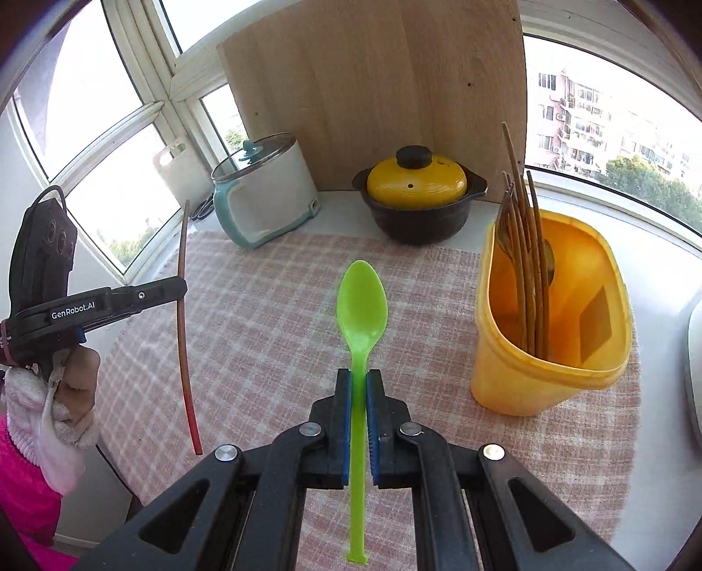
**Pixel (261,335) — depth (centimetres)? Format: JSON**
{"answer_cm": 35.1}

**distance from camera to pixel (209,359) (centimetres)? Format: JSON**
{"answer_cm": 35.0}

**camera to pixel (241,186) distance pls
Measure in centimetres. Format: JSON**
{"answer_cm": 37.3}

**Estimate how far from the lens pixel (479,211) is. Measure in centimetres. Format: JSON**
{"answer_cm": 39.7}

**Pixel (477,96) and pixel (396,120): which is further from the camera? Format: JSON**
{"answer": "pixel (396,120)"}

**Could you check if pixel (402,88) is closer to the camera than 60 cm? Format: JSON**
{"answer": true}

